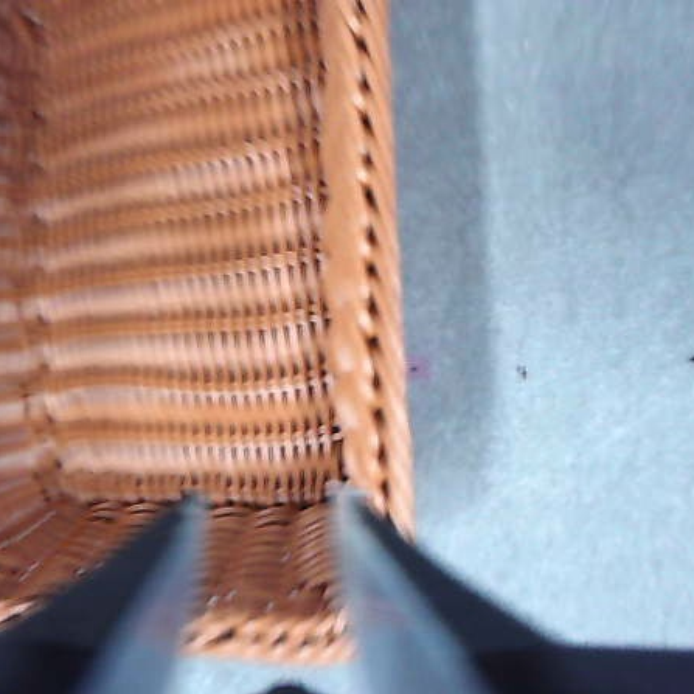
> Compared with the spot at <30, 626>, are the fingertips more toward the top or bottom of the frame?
top
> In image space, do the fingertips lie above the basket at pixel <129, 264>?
no
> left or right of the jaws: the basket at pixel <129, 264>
left
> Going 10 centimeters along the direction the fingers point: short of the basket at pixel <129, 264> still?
yes
